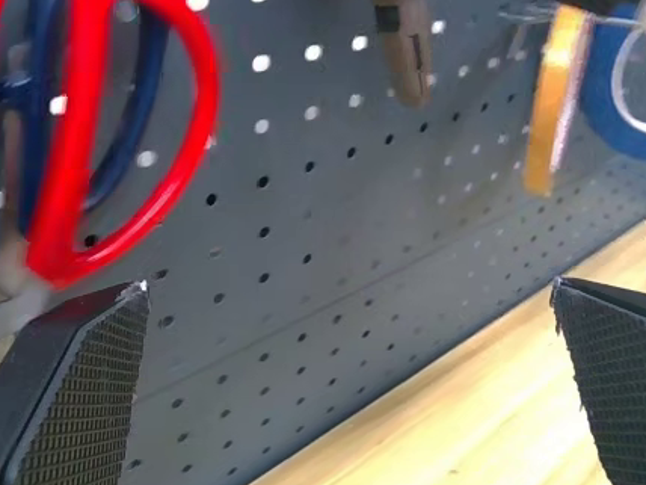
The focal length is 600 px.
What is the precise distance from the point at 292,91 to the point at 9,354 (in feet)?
0.524

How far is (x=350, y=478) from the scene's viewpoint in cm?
34.8

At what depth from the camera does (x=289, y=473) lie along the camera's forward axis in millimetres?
347

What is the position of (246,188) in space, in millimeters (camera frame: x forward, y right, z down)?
(224, -29, -20)

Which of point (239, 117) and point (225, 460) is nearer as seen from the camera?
point (239, 117)

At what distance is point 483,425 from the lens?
0.383 meters

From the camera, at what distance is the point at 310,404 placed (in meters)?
0.342

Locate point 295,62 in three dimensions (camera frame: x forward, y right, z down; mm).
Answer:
(208, -10, -63)

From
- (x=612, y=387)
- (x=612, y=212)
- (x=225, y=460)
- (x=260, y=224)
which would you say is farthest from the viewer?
(x=612, y=212)

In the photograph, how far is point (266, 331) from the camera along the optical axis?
281mm

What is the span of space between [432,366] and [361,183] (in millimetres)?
198

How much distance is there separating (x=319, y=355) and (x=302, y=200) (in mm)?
108

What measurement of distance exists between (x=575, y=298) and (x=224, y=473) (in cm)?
26.4

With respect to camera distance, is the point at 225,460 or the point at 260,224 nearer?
the point at 260,224

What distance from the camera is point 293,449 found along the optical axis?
35.5 cm

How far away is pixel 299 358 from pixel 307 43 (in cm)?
16.7

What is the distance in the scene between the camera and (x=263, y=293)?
0.869 feet

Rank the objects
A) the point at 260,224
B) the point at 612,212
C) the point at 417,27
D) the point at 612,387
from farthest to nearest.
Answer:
the point at 612,212 → the point at 260,224 → the point at 417,27 → the point at 612,387

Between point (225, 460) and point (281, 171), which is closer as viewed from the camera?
point (281, 171)

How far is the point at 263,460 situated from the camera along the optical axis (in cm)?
33.9

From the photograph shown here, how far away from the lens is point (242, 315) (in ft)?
0.866

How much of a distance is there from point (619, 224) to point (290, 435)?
355mm

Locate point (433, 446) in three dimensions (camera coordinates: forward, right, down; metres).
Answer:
(0.369, 0.068, 0.126)
